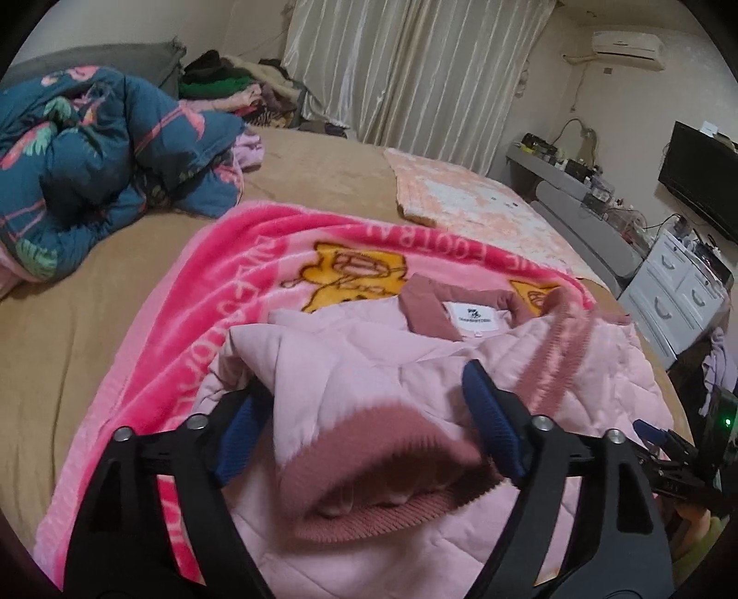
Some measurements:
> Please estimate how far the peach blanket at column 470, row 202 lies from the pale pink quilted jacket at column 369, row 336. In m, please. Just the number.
0.847
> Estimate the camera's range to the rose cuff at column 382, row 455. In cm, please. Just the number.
7.7
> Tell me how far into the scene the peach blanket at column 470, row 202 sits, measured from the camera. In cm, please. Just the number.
93.8
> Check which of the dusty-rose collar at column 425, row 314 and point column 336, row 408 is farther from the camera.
dusty-rose collar at column 425, row 314
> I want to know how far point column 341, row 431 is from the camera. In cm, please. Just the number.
8.4
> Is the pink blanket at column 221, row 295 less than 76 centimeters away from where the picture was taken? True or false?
true
